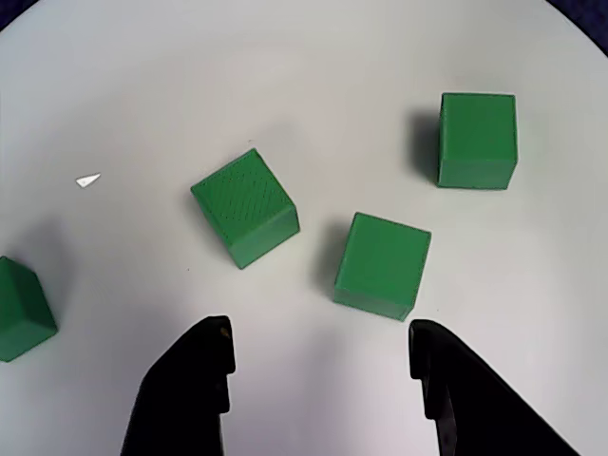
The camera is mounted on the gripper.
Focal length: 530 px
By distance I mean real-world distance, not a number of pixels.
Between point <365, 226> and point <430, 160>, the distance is 0.043m.
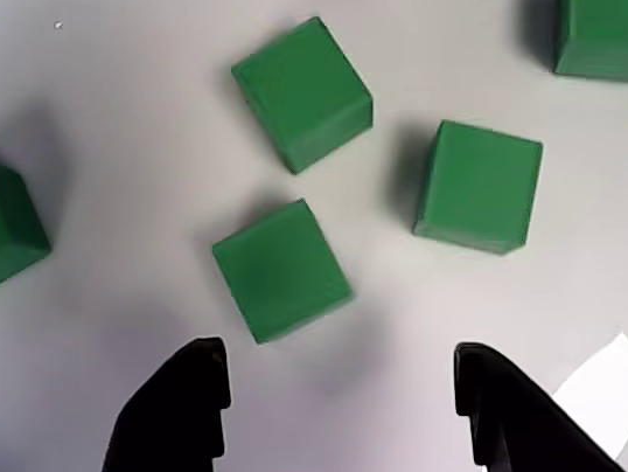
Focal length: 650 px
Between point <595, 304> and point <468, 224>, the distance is 0.042m.
